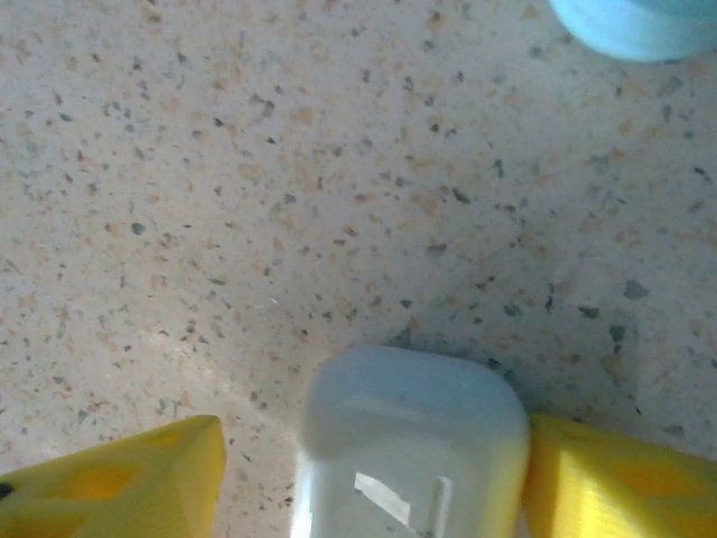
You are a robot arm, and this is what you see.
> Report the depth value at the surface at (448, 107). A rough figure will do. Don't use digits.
Eight centimetres
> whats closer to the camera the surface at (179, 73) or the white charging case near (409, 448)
The white charging case near (409, 448)
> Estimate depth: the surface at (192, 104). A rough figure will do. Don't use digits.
Ten centimetres
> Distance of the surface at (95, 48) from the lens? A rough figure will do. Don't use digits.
Ten centimetres
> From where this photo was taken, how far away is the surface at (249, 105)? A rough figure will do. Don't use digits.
Nine centimetres
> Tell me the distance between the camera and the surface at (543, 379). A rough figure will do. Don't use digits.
Nine centimetres
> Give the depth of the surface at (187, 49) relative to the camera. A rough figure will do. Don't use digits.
Ten centimetres
